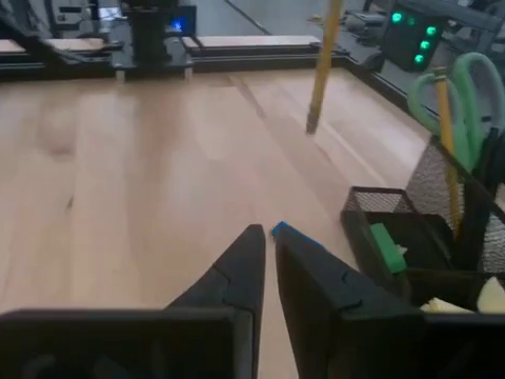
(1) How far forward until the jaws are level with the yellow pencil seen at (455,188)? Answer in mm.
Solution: Roughly 151 millimetres.
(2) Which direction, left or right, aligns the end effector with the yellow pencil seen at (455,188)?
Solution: Right, as far as I can tell.
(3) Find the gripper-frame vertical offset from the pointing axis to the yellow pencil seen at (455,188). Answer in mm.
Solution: Go 37 millimetres down.
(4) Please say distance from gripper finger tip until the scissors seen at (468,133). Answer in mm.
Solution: Roughly 247 millimetres.
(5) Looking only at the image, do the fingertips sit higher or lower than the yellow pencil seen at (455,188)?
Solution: In the image, the fingertips appear lower than the yellow pencil seen at (455,188).
